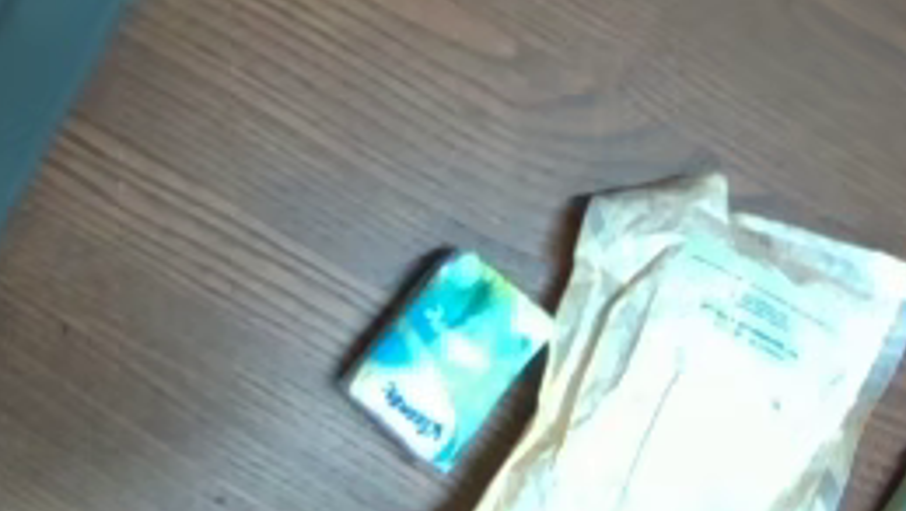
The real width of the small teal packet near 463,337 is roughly 2.0 inches.
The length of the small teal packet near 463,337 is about 2.9 inches.
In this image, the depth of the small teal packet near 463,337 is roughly 17.3 inches.
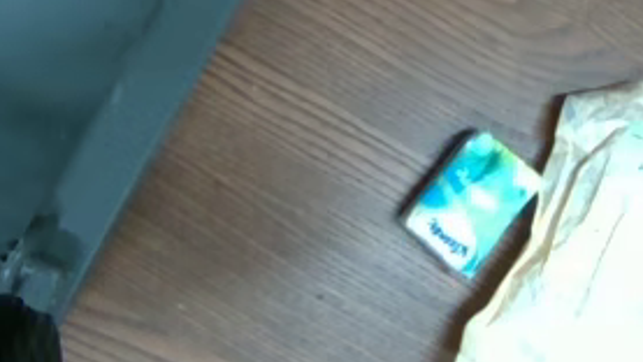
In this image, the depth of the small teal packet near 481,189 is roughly 17.3 inches.
